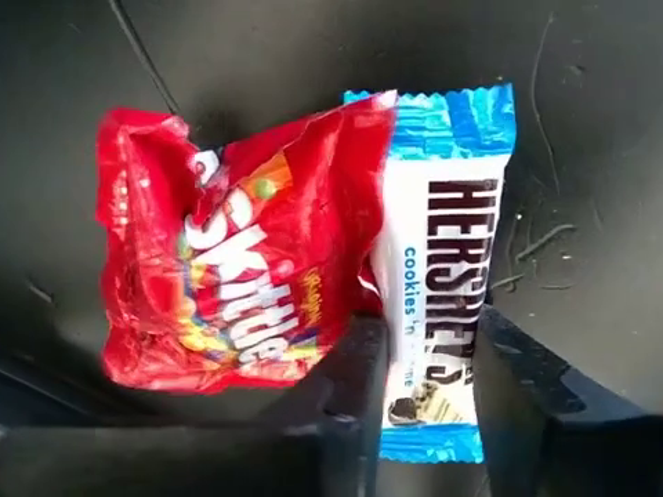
In this photo, of pixel <195, 84> and pixel <662, 390>, the one closer to the camera is pixel <195, 84>.
In this photo, of pixel <611, 318> and pixel <508, 39>, the one closer to the camera is pixel <508, 39>.
From where the picture was taken, pixel <334, 209> is about 8.3 centimeters away.
The distance of pixel <11, 62> from pixel <36, 78> is about 0.5 centimeters.
